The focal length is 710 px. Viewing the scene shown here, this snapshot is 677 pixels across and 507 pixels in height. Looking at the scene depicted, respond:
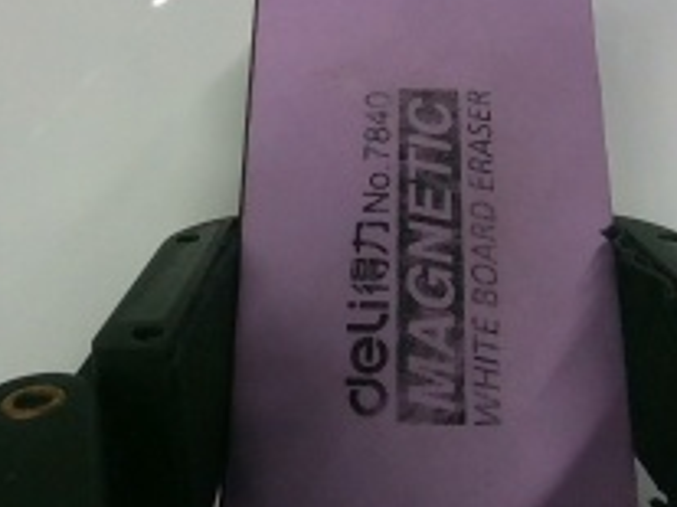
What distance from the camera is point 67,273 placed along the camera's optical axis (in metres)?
0.140

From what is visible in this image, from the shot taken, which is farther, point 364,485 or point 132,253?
point 132,253

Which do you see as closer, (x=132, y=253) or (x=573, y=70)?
(x=573, y=70)

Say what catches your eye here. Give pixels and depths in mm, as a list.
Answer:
- purple whiteboard eraser (430, 299): 83 mm

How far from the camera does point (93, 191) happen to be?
0.144 meters

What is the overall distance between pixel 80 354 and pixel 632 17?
12.3cm

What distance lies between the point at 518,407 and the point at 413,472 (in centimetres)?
1.4

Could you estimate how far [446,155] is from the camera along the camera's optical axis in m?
0.088

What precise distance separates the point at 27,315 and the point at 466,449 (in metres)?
0.097

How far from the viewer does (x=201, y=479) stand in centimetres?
7.5

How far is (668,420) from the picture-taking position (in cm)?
7.4

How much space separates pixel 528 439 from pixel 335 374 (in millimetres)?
22

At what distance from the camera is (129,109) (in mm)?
148

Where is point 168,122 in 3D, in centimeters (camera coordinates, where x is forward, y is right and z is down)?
(14.5, -3.5, -2.7)

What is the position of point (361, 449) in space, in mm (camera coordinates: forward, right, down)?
(78, 3, 21)

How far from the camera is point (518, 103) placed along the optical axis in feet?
0.294

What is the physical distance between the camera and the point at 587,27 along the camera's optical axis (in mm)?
93

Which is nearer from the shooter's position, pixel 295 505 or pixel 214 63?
pixel 295 505
